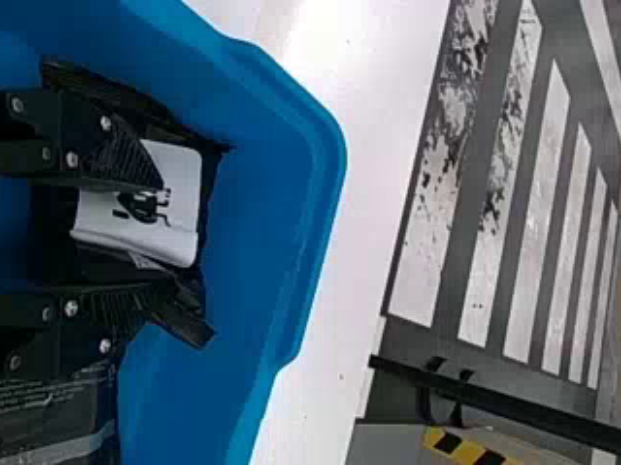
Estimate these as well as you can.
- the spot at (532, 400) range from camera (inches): 112.9
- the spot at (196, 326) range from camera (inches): 7.2
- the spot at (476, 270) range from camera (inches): 86.8
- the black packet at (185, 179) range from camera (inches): 7.3
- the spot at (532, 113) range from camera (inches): 107.5
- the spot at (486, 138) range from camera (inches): 88.6
